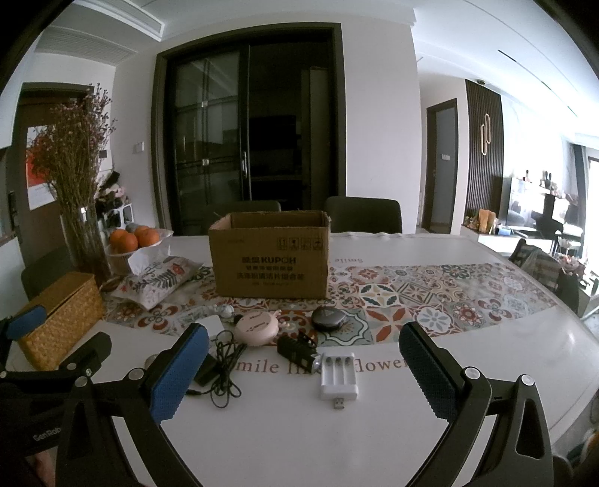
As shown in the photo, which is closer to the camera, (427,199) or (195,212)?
(195,212)

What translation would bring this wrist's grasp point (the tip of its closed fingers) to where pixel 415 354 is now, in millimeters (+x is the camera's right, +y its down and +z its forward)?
(49, 7, -41)

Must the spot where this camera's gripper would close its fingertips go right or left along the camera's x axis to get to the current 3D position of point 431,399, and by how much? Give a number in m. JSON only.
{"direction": "right", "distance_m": 0.050}

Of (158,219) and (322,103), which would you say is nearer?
(322,103)

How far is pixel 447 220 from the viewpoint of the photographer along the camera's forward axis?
2.98 meters

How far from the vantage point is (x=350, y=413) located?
229mm

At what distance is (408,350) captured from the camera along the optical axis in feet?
0.31

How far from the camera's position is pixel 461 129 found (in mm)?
2089

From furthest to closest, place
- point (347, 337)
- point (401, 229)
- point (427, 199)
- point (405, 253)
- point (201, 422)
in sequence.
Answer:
point (427, 199), point (401, 229), point (405, 253), point (347, 337), point (201, 422)

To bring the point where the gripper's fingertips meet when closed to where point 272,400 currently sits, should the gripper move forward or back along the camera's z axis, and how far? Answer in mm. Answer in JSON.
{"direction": "forward", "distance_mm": 122}

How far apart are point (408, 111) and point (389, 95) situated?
0.18 m

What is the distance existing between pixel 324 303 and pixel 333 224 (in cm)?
64.3

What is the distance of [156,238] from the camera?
597mm

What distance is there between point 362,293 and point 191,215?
1782mm

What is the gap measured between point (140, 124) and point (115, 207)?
745mm

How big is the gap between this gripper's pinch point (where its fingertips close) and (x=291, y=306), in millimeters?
318

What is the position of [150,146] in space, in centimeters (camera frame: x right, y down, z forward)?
(-127.4, -93.5, 145.3)

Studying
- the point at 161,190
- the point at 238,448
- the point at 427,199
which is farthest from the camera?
the point at 427,199

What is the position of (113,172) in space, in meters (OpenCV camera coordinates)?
(-1.761, -0.801, 1.498)

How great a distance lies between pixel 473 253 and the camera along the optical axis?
2.189ft

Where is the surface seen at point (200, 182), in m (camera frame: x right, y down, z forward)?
(-0.846, -0.626, 1.700)

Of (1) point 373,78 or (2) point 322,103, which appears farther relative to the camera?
(2) point 322,103

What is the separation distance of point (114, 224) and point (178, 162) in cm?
78.5

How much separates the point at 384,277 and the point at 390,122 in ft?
4.59

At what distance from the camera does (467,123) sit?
191.6 cm

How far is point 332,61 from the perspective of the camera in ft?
4.24

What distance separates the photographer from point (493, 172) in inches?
81.23
